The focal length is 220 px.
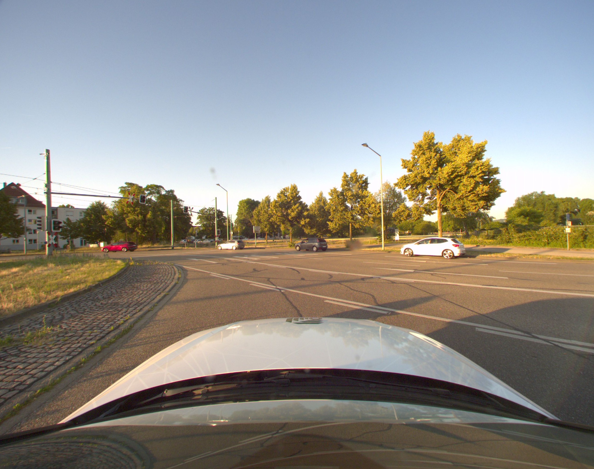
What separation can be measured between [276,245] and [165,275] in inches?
1170

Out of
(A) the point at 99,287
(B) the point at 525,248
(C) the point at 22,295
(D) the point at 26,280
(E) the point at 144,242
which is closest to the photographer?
(C) the point at 22,295

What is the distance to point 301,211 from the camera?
33.6 m

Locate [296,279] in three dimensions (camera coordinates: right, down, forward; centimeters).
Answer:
(-16, 163, 799)

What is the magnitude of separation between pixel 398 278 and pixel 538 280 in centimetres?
436

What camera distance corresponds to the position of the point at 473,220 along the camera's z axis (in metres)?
41.2

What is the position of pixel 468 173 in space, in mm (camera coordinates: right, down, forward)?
(12038, -4246, 15999)

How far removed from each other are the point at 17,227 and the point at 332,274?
174 ft

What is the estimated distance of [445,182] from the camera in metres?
16.6

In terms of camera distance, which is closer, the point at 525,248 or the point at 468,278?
the point at 468,278

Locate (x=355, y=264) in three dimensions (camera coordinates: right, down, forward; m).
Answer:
(2.92, 1.66, 11.88)

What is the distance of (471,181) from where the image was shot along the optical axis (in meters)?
15.8

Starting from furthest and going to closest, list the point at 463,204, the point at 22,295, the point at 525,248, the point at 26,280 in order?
1. the point at 525,248
2. the point at 463,204
3. the point at 26,280
4. the point at 22,295

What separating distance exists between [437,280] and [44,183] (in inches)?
1076

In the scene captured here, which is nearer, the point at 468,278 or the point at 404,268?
the point at 468,278

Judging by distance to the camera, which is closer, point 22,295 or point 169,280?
point 22,295

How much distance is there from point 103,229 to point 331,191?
167 feet

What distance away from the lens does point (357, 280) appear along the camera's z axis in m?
7.60

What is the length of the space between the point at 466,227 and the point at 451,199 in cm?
3068

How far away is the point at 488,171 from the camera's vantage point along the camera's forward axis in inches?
625

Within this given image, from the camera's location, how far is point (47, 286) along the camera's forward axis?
635 centimetres

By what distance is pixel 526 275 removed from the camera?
816 cm

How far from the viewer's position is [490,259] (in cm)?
1363
